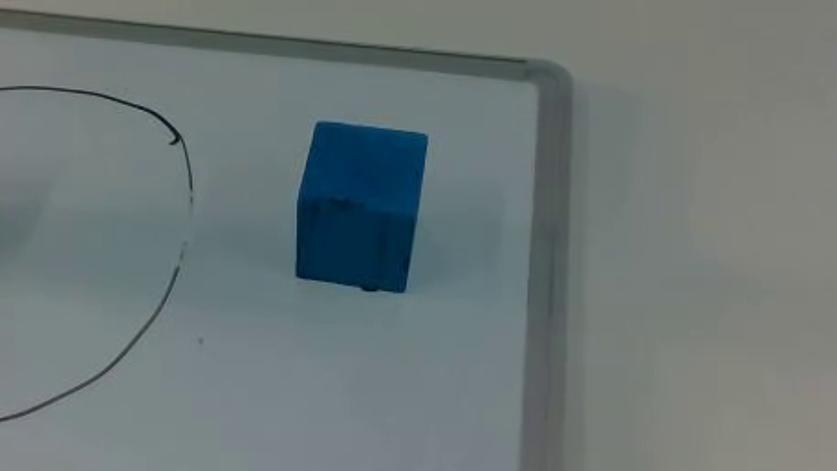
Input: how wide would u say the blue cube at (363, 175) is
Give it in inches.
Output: 2 inches
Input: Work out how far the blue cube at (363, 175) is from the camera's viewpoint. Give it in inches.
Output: 18 inches
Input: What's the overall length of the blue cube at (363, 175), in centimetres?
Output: 7 centimetres
